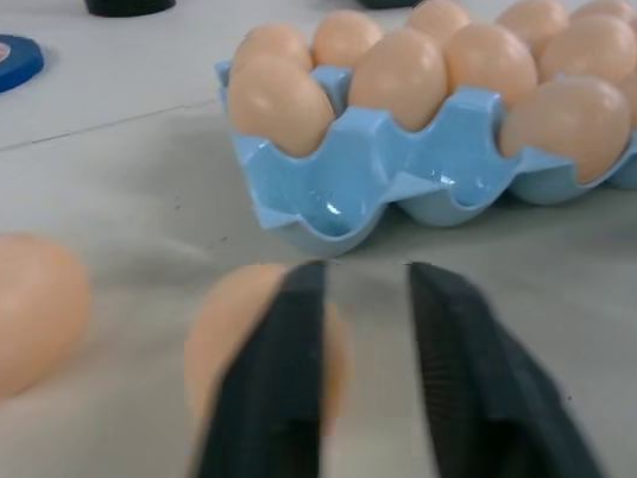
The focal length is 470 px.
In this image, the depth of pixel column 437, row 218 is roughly 0.166 m.
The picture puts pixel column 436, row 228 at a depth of 0.179 m.
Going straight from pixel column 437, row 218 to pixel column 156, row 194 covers 0.119 m.
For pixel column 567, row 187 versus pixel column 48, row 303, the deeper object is pixel column 567, row 187.
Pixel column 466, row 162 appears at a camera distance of 0.173 m.
